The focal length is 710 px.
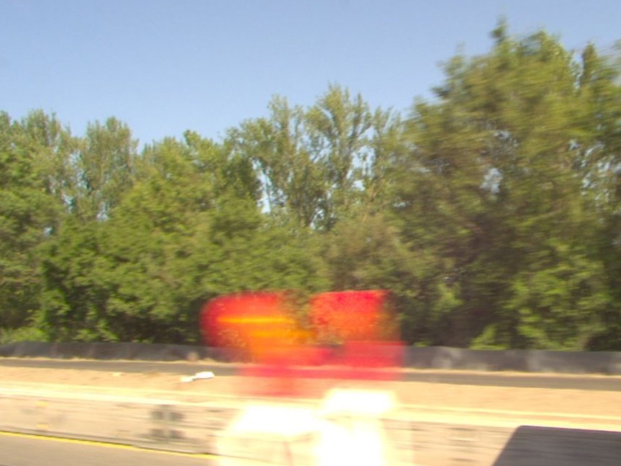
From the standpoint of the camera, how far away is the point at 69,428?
30.3ft

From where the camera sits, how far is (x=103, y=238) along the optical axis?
2732cm

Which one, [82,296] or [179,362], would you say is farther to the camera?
[82,296]

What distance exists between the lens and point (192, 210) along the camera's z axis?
30397 mm

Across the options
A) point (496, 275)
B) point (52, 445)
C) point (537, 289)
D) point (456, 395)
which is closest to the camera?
point (52, 445)

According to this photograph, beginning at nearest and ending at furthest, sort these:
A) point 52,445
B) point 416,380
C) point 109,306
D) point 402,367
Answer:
point 52,445 < point 416,380 < point 402,367 < point 109,306

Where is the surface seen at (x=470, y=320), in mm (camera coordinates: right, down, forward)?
(4370, 2279, 18752)

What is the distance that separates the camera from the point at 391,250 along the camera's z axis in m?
25.7

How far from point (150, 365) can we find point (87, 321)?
7.76 m

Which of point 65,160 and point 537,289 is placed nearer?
point 537,289

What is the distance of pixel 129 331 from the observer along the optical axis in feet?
86.3

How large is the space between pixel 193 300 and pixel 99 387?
6430 millimetres

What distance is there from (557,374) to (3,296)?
3000cm

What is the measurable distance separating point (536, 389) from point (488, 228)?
320 inches

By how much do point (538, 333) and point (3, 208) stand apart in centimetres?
2435

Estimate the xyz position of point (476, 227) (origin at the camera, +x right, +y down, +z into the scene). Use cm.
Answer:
(411, -13, 1729)

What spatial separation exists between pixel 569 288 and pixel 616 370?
2.08 m

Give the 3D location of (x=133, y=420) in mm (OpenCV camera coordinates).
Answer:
(-2081, 2160, 8588)

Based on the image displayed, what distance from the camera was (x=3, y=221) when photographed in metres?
31.2

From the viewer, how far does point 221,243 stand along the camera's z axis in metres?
20.9

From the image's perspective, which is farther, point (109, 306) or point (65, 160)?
point (65, 160)

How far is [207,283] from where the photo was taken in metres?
20.6

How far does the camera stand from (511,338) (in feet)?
56.2
